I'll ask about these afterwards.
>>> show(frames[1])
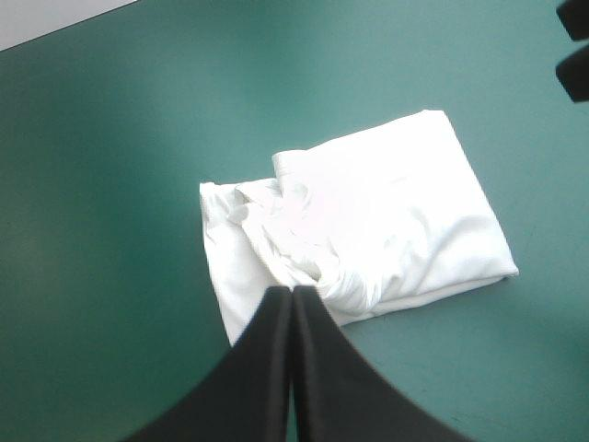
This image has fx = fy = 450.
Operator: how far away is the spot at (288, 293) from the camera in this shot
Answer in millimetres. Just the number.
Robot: 110
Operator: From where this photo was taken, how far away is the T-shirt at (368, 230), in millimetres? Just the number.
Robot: 433
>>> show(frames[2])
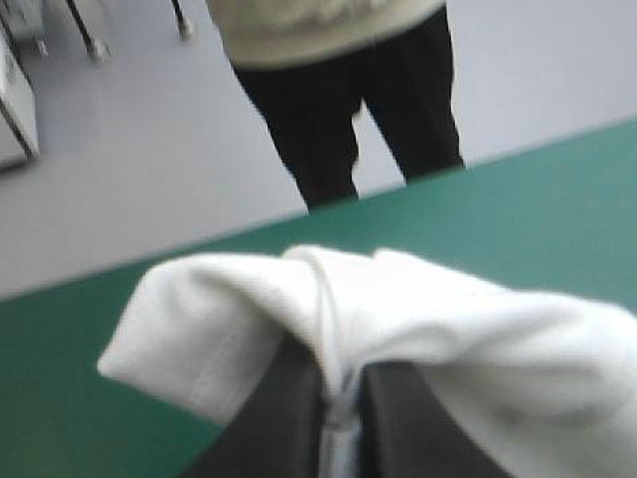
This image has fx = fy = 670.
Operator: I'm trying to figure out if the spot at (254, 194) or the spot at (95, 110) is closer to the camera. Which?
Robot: spot at (254, 194)
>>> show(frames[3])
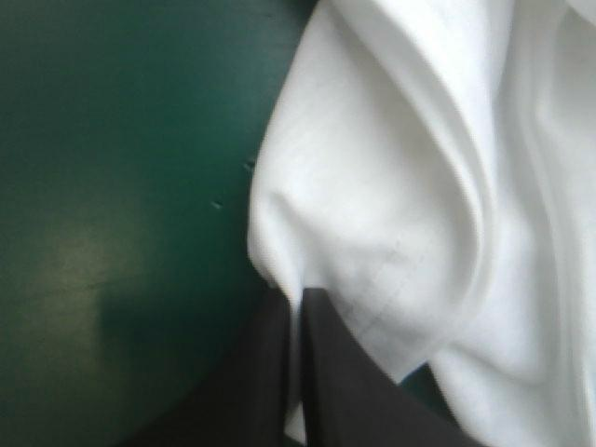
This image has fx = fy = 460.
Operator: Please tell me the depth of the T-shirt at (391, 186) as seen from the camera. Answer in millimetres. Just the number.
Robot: 115
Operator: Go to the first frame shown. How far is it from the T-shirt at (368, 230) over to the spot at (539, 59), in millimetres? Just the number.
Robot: 277
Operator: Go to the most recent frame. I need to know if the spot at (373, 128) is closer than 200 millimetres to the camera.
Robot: Yes
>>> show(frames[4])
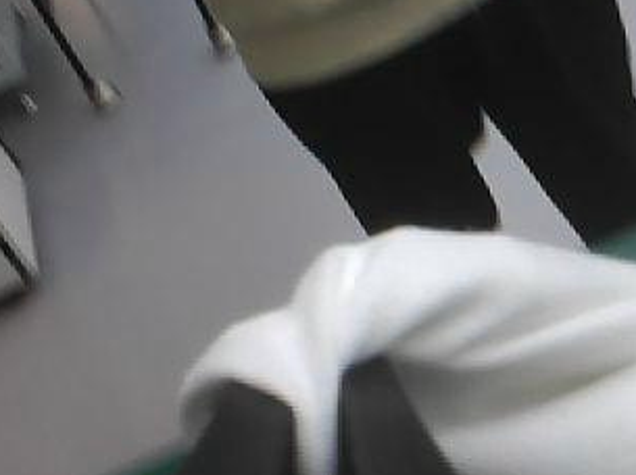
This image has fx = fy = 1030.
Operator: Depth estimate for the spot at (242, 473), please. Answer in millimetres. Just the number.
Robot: 90
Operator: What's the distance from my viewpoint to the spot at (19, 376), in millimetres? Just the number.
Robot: 2164
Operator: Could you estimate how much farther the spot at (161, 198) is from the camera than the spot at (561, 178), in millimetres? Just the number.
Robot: 1261
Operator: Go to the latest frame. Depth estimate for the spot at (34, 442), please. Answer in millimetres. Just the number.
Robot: 2013
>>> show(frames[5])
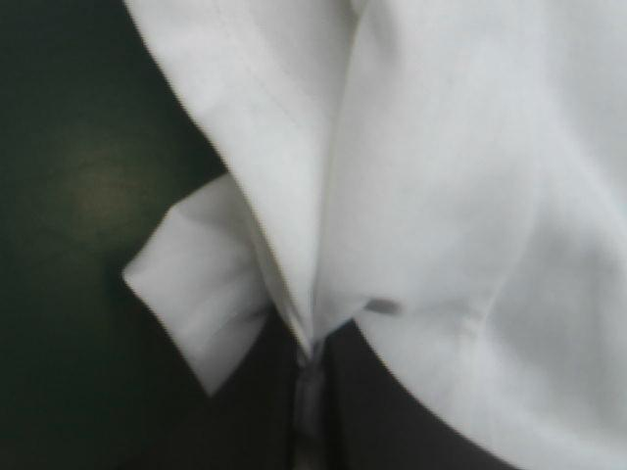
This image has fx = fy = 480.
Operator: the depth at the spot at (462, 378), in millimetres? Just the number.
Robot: 113
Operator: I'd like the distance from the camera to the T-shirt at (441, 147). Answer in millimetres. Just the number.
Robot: 97
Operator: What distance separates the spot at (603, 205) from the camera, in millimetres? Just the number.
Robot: 106
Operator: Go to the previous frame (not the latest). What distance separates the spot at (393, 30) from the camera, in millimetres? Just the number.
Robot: 958
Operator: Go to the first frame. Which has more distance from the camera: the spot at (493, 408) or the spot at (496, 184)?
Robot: spot at (496, 184)
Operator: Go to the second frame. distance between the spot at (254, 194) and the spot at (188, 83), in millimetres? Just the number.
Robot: 715
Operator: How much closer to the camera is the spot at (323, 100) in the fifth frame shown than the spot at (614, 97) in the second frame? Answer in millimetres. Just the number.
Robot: 1944
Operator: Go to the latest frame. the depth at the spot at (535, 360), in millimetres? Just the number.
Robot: 116
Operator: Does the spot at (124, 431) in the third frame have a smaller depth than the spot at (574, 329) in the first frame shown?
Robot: Yes
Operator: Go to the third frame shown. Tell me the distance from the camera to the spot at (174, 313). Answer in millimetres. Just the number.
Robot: 117
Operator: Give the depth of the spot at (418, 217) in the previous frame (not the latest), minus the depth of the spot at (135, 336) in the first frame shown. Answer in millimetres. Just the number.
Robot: 770
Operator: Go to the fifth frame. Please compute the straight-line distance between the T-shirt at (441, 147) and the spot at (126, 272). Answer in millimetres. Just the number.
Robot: 71
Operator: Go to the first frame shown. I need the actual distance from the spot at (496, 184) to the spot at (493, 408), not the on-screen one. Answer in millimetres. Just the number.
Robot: 203
